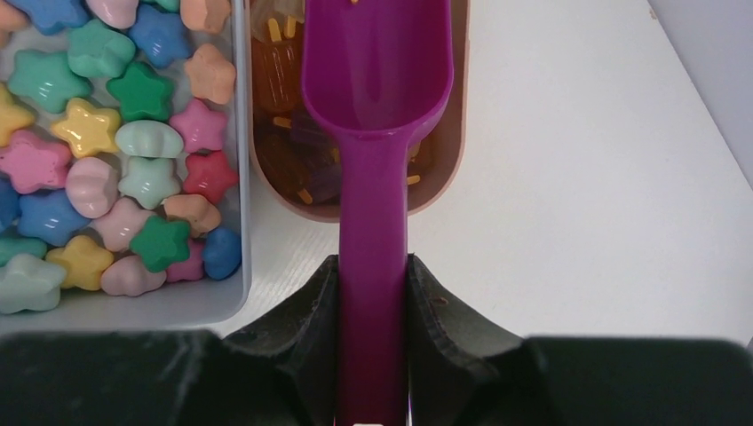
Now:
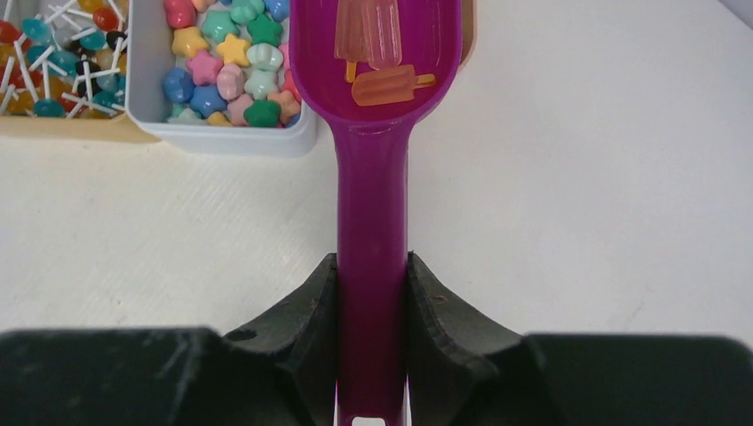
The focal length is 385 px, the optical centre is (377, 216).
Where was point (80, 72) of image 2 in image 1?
out of view
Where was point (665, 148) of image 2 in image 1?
[606, 202]
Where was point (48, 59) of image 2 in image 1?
out of view
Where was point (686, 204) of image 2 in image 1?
[613, 252]
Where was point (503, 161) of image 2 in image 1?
[466, 237]
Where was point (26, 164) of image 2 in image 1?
out of view
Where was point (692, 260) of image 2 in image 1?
[609, 300]
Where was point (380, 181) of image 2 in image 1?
moved
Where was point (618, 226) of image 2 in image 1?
[560, 283]
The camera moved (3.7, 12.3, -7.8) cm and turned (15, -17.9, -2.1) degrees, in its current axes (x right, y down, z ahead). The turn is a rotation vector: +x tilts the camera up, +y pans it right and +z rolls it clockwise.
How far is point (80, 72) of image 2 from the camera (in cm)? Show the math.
Same point in image 1: out of view, so can't triangulate
Depth ≈ 25.3 cm
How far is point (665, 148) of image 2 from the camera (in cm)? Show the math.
Same point in image 1: (606, 202)
Lens distortion: small
Without the rotation = (606, 202) rotated by (-15, 17.9, 2.1) degrees = (826, 331)
Shift in y = 331 - 148 = 183 px
Pixels from centre = 331 - 216 = 115 px
Depth = (focal length × move down - pixels from centre × move ahead) / shift = (385 × 12.3 - 115 × (-7.8)) / 183 = (4735.5 - (-897)) / 183 = 5632.5 / 183 = 30.8 cm
